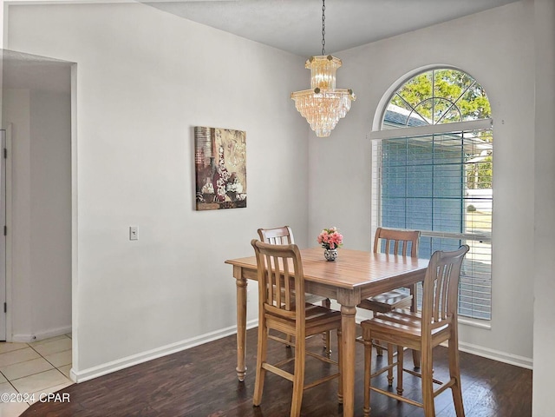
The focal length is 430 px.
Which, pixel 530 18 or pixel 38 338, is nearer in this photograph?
pixel 530 18

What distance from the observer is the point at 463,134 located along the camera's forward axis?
372 centimetres

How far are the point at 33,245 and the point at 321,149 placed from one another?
303 cm

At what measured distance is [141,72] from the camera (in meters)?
3.38

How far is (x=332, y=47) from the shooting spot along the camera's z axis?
4375 mm

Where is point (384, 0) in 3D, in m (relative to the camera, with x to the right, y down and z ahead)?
(0.82, -1.58, 3.26)

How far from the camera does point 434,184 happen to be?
12.9ft

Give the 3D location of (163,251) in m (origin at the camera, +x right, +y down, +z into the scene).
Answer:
(-0.95, 0.36, 3.57)

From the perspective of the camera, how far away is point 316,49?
443 centimetres

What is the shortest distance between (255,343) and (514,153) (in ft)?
8.72

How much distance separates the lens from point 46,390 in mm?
2934

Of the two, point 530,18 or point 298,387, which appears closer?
point 298,387

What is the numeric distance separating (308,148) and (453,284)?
2729 mm

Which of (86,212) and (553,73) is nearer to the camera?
(553,73)

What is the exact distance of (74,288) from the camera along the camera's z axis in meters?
3.09

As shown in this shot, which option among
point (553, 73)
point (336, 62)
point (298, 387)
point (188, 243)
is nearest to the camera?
point (553, 73)

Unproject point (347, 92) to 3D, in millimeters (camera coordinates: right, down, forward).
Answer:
(482, -799, 2955)

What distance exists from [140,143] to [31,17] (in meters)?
1.07

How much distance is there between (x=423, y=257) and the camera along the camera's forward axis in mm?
4055

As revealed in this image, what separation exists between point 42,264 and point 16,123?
4.30 feet

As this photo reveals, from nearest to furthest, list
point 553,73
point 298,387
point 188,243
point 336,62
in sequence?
point 553,73
point 298,387
point 336,62
point 188,243

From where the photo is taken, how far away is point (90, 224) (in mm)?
3113

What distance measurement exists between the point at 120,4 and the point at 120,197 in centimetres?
145
